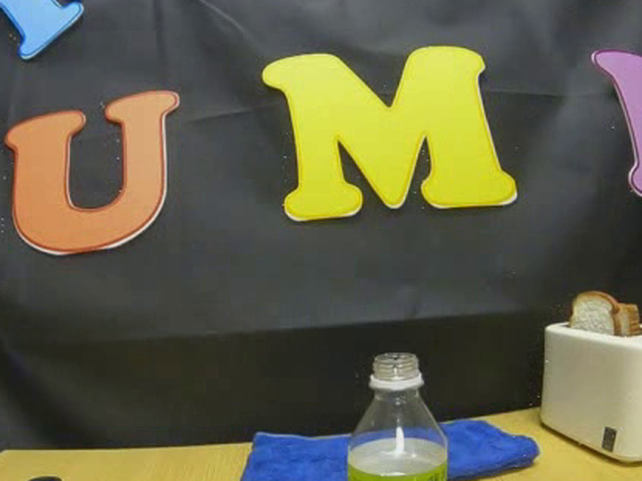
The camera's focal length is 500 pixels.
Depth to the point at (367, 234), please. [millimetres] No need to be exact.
691 millimetres
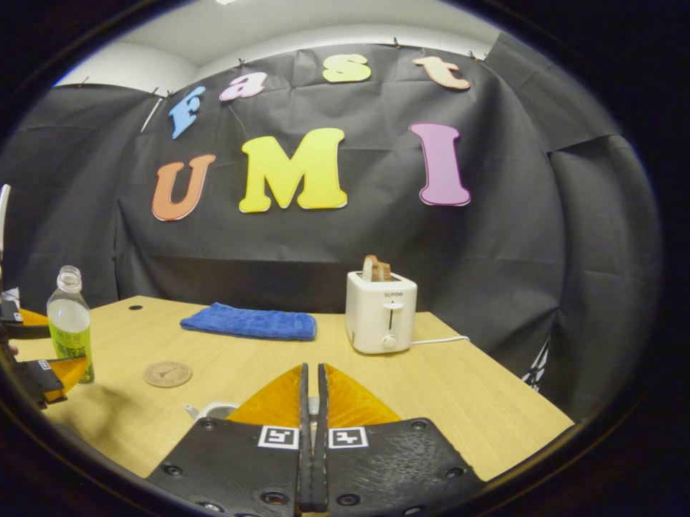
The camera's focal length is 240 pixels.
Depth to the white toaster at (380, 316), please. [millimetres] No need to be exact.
420 millimetres
